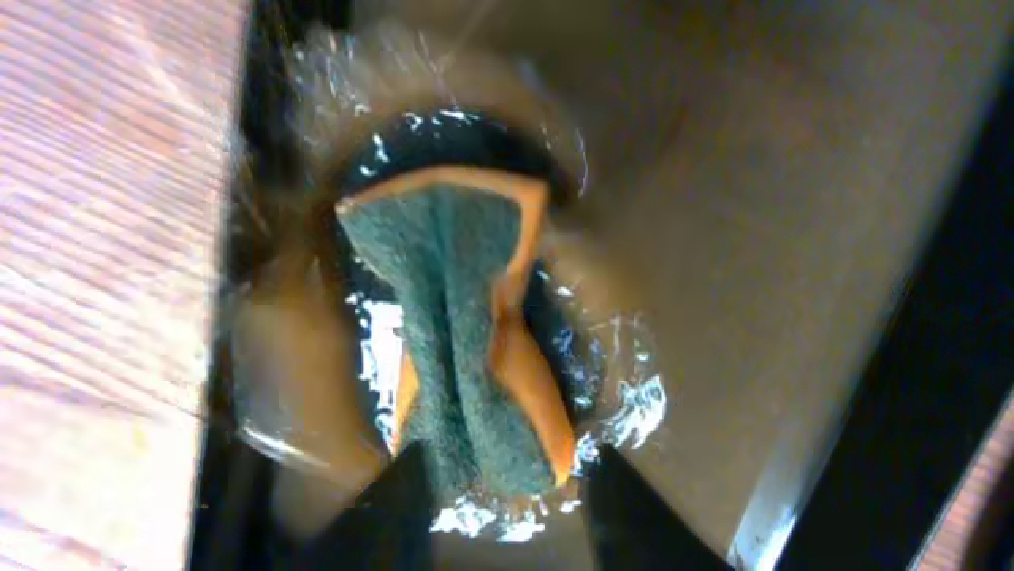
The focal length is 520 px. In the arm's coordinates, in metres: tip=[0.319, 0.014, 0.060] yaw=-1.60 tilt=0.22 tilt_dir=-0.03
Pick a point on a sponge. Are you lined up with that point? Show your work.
Sponge: pixel (452, 302)
Spot straight below the gripper: (506, 342)
Gap right in the picture ≈ -0.014 m
Gap up in the picture ≈ 0.023 m
Picture right, in the arm's axes = (cos(yaw), sin(yaw)) = (cos(-1.60), sin(-1.60)) = (-0.029, -1.000)
Picture up, in the arm's axes = (-sin(yaw), cos(yaw)) = (1.000, -0.029)
Move = gap right × picture right + gap up × picture up = -0.014 × (-0.029, -1.000) + 0.023 × (1.000, -0.029) = (0.023, 0.013) m
New position = tip + move = (0.319, 0.014) + (0.023, 0.013) = (0.342, 0.027) m
Length of the move = √(0.023² + 0.013²) = 0.026 m
Lined up (within 0.02 m)? 0.026 ≥ 0.02, so no
